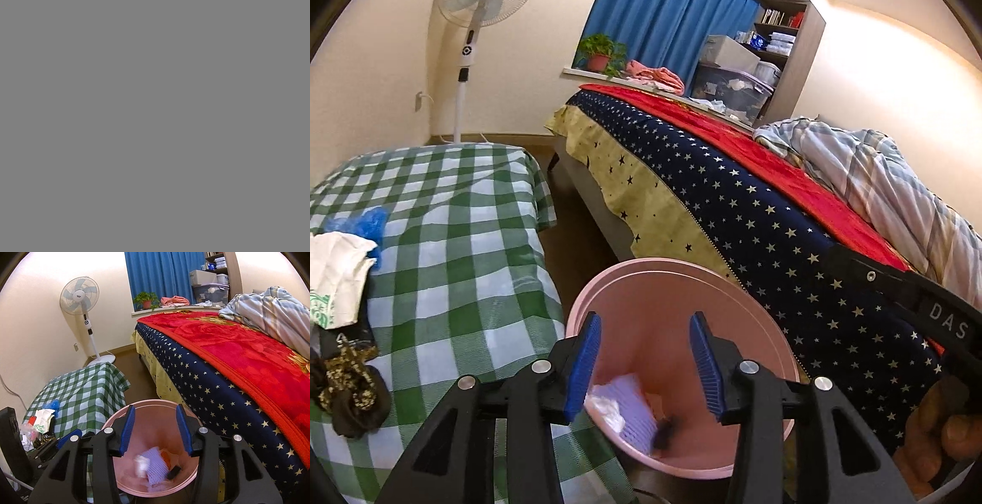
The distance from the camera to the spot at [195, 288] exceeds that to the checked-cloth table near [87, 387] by 134.5 cm.
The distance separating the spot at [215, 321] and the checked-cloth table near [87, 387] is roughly 63.6 cm.
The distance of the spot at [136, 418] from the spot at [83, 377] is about 33.2 cm.
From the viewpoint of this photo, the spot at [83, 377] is 47.5 cm away.
